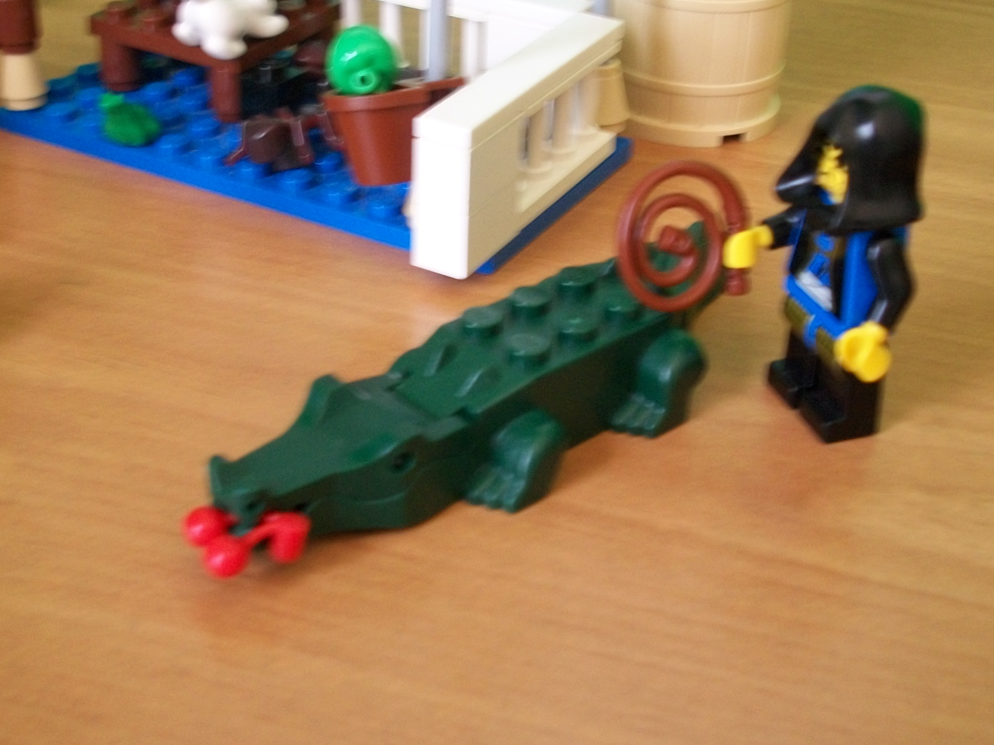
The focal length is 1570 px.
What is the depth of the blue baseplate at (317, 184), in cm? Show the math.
Opposite edges: (0, 110), (571, 208)
Actual size ≈ 9.8 cm
Apparent size = sqrt((571 - 0)^2 + (208 - 110)^2) = 579 px
Distance from the camera = focal length * actual size / apparent size = 1570 * 9.8 / 579 = 26.6 cm
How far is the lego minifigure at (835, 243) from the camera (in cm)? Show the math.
Opposite edges: (867, 86), (826, 441)
Actual size ≈ 4.4 cm
Apparent size = sqrt((867 - 826)^2 + (441 - 86)^2) = 357 px
Distance from the camera = focal length * actual size / apparent size = 1570 * 4.4 / 357 = 19.4 cm
